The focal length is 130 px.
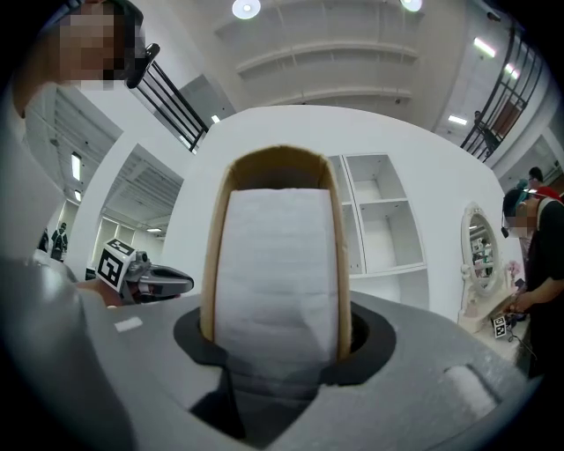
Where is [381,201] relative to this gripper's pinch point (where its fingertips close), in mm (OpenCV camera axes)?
(444, -150, 403)

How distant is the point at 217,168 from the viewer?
1217mm

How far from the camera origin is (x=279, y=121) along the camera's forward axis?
1.27 meters

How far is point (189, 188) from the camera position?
1.25 meters

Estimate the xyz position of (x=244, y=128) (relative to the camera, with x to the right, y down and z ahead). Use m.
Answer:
(-0.475, -1.182, 1.415)

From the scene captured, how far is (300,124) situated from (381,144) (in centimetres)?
79.0

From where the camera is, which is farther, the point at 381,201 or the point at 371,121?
the point at 371,121

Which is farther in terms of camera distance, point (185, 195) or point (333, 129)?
point (185, 195)

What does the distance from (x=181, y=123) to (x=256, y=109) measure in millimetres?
1281

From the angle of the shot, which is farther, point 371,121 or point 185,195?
point 185,195

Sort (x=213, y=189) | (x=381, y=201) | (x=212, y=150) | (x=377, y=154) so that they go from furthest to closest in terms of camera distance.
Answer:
(x=212, y=150)
(x=213, y=189)
(x=377, y=154)
(x=381, y=201)

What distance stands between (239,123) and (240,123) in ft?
0.06

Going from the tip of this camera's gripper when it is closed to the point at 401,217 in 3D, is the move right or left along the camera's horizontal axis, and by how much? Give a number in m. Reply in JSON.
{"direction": "right", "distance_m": 0.599}

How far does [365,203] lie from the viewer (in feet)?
1.73

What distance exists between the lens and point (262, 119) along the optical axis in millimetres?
1399

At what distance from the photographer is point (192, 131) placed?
1.66m

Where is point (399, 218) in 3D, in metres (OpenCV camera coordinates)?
(0.596, -0.026, 0.551)

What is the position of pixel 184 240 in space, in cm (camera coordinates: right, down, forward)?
(-85.7, 14.8, 100.4)

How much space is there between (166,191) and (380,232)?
254.7 cm

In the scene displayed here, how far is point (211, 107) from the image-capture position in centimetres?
239.1

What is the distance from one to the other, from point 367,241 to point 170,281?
0.84 meters

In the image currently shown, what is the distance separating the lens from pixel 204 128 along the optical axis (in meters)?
1.69

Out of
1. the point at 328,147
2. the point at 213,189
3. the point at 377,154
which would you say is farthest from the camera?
the point at 213,189

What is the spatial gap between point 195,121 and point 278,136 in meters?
1.71

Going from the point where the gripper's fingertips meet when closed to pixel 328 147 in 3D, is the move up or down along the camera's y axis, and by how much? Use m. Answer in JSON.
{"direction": "up", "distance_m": 0.669}

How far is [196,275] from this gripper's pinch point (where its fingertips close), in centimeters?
101.5

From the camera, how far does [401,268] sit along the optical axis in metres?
0.41
